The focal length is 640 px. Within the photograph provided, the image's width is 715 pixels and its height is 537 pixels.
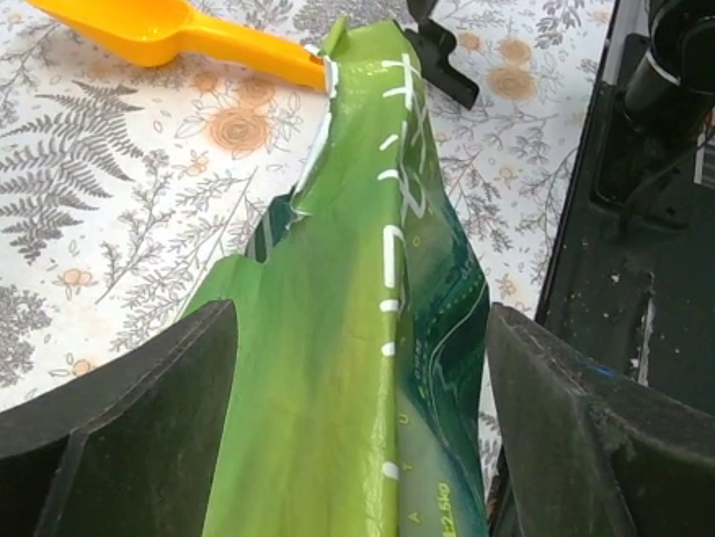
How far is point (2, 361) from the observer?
1.170 ft

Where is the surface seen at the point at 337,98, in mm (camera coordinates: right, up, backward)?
(-7, 60, -226)

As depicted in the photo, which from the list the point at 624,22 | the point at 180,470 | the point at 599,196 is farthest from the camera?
the point at 624,22

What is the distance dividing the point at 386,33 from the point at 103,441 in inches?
8.75

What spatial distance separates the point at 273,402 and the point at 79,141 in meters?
0.328

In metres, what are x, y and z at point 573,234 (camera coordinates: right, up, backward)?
(0.148, 0.024, -0.436)

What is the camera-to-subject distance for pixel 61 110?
0.455 m

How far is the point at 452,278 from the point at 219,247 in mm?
197

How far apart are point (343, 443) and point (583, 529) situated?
82mm

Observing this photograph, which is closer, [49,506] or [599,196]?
[49,506]

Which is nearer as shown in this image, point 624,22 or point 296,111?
point 296,111

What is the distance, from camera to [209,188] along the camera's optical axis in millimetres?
430

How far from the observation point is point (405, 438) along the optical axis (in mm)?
192

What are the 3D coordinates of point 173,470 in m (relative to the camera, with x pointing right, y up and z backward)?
(-0.030, -0.033, -0.106)

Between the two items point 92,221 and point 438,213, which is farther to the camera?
point 92,221

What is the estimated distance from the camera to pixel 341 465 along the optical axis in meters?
0.159

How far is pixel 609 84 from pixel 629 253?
16.7cm

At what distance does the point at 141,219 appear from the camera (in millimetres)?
412

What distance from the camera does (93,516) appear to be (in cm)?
7.6

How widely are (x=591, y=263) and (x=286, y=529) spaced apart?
319 mm

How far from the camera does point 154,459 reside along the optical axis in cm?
9.7

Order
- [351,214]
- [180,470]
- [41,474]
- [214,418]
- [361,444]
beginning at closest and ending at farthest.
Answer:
[41,474] < [180,470] < [214,418] < [361,444] < [351,214]

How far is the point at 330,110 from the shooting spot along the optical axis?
22.1 cm
